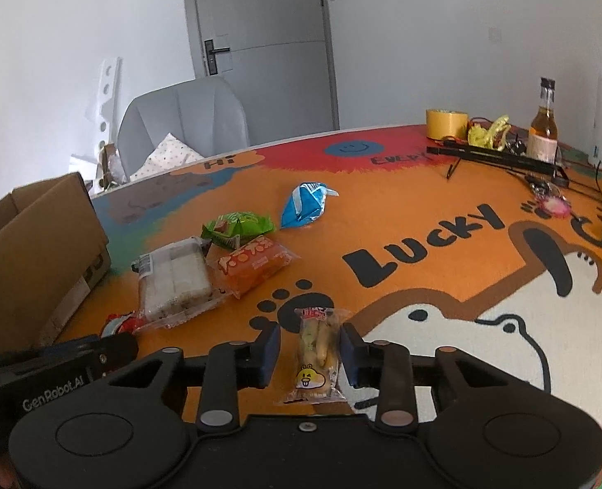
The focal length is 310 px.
lens-to-spot at x=372, y=349 distance: 0.09 metres
more remote of the spot at x=73, y=221 and the spot at x=539, y=359: The spot at x=73, y=221
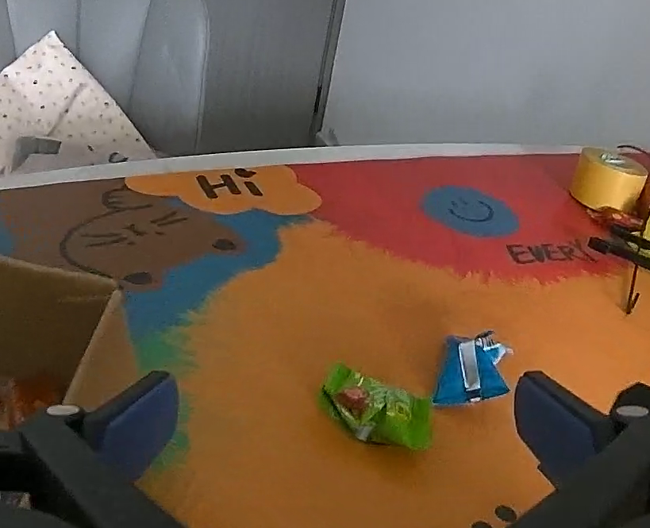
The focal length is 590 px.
lens-to-spot at x=167, y=354 distance: 0.32 metres
more remote of the spot at x=213, y=479 and the spot at x=125, y=358: The spot at x=213, y=479
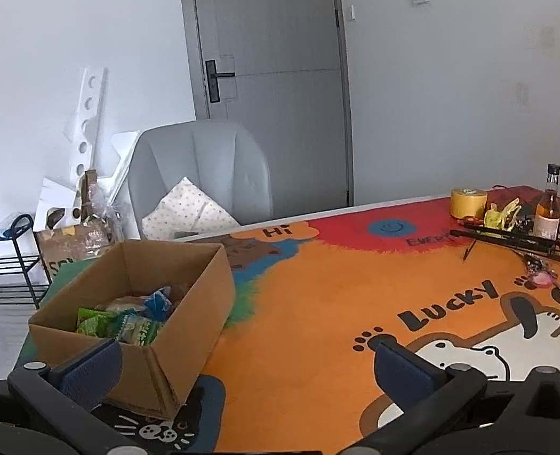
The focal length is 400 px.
lens-to-spot at x=223, y=441 distance: 0.31 metres
more remote of the spot at x=17, y=94 and the spot at x=282, y=285: The spot at x=17, y=94
